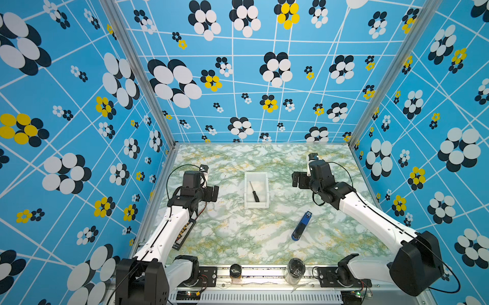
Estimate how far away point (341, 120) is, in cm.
112.9
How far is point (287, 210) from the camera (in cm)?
93.8
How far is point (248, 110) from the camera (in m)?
1.09
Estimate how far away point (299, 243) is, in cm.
83.6
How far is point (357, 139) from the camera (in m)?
1.19
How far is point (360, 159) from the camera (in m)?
1.17
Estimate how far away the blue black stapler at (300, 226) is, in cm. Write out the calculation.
Edge pixels: (292, 240), (309, 211)
Actual span ≈ 15.4 cm
Span in the image = √((309 - 292)² + (240 - 211)²) = 34 px
Focal length ≈ 190 px
Depth = focal length × actual span / span in the image = 190 × 15.4 / 34 = 86.1 cm
